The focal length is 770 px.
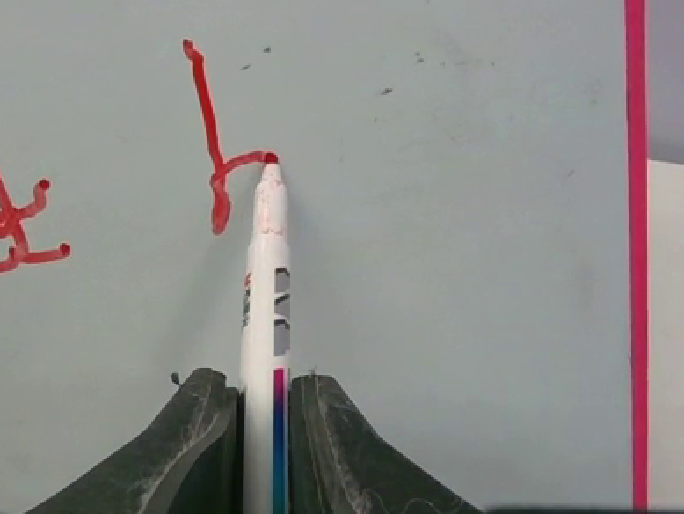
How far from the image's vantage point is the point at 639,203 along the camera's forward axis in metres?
0.227

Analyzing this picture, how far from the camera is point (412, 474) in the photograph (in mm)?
90

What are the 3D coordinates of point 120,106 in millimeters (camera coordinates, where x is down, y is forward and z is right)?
(-35, 176, -52)

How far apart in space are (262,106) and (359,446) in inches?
4.23

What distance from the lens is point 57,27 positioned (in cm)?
16.7

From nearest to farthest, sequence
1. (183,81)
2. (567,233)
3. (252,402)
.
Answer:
1. (252,402)
2. (183,81)
3. (567,233)

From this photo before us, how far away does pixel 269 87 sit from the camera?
0.605ft

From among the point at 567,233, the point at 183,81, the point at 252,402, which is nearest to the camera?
the point at 252,402

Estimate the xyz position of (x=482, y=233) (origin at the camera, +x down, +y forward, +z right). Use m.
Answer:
(-0.006, 0.211, 0.038)

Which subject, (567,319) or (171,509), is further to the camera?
(567,319)

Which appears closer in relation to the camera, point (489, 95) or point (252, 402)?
point (252, 402)

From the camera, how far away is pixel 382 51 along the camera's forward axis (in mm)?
190

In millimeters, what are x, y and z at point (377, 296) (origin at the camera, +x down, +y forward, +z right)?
(11, 206, 9)

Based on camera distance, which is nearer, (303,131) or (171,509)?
(171,509)

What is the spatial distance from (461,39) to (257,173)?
0.061 meters

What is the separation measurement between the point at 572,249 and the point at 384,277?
0.057m

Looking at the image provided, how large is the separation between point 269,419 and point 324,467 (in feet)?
0.127

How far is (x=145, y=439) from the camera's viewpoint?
99 millimetres

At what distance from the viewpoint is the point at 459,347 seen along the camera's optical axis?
21.7cm

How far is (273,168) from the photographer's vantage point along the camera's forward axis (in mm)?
188

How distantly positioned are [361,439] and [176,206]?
0.336ft

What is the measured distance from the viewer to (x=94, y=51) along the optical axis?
17.1 cm
